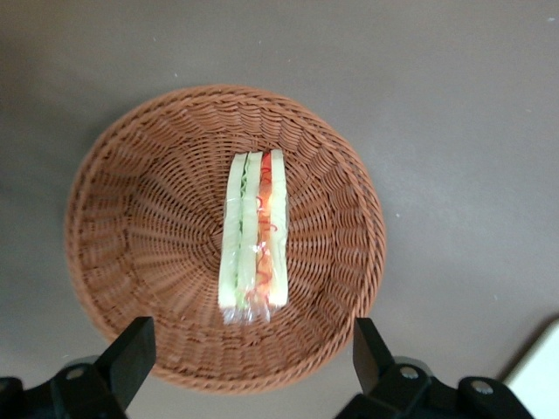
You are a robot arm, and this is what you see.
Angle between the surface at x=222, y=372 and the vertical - 34 degrees
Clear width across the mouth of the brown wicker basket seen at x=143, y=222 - 27.3 cm
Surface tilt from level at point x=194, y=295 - 3 degrees
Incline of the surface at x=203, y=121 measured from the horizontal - 60 degrees
